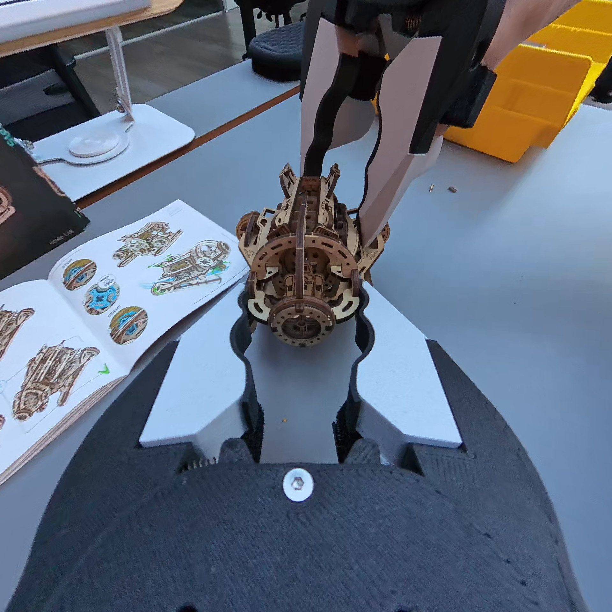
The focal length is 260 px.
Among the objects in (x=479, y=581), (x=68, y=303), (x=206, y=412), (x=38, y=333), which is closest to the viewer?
(x=479, y=581)

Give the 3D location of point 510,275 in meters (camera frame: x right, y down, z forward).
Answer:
(0.187, -0.028, 0.235)

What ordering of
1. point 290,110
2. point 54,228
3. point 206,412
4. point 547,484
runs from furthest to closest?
point 290,110 > point 54,228 > point 547,484 > point 206,412

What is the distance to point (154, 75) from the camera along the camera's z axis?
239.9 cm

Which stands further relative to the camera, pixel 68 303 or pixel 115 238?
pixel 115 238

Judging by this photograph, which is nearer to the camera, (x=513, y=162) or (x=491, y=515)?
(x=491, y=515)

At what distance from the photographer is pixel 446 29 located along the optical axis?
0.327 ft

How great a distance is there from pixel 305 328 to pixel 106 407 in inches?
6.67

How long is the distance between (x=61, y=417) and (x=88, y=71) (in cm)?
384.9

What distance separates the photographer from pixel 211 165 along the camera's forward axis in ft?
1.086

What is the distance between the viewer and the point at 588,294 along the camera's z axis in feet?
0.733

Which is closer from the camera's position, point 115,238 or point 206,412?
point 206,412

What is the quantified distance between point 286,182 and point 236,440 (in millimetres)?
150

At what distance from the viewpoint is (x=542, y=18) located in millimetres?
125

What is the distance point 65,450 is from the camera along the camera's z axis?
170 millimetres

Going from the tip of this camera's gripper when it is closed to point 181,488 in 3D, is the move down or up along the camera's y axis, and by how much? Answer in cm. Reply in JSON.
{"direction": "down", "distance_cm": 5.0}

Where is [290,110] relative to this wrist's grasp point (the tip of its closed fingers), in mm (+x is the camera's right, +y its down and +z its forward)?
(-23, -291, 248)

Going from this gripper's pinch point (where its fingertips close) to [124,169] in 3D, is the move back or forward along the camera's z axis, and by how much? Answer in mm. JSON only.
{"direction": "forward", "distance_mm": 170}

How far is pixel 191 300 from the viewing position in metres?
0.220

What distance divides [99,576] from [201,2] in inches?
207.61

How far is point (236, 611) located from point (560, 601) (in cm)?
5.0

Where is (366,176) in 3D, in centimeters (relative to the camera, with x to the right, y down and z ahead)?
(3.5, -7.4, 14.8)

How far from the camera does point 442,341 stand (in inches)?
8.06

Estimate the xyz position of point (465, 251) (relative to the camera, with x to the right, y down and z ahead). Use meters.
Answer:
(0.156, -0.053, 0.251)

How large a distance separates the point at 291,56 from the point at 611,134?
48.2 centimetres

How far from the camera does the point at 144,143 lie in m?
0.353

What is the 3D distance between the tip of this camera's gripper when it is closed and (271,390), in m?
0.088
